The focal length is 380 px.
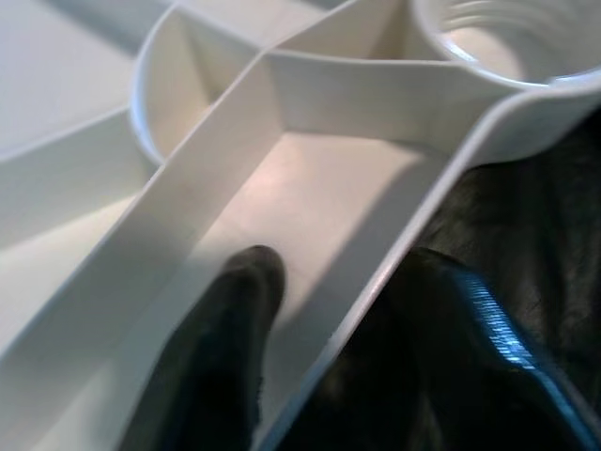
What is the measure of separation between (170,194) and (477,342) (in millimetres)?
79

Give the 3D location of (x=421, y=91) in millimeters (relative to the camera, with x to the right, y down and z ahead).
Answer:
(29, -34, 95)

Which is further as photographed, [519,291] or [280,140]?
[280,140]

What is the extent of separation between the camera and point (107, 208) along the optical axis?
0.119 m

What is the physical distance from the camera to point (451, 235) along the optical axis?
11.0 cm

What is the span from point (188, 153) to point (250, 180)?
0.029 metres

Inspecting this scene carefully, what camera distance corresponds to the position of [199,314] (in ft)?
0.221

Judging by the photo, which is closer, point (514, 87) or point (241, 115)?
point (514, 87)

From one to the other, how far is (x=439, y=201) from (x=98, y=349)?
3.67 inches

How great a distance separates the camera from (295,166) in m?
0.125

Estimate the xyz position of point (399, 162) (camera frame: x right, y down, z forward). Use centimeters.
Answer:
(2.9, -2.0, 11.7)

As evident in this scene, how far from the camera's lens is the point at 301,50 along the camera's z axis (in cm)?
10.8

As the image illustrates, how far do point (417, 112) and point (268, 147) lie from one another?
4.9 centimetres

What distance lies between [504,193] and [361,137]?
0.151 feet

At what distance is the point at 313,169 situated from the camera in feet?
0.405

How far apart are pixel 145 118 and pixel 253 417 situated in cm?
8.2

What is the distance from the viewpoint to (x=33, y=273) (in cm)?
11.2

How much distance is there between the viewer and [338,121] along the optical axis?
0.396ft

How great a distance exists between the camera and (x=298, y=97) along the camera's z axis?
0.373 ft

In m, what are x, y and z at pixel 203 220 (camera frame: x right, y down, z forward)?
(-0.031, -0.002, 0.115)
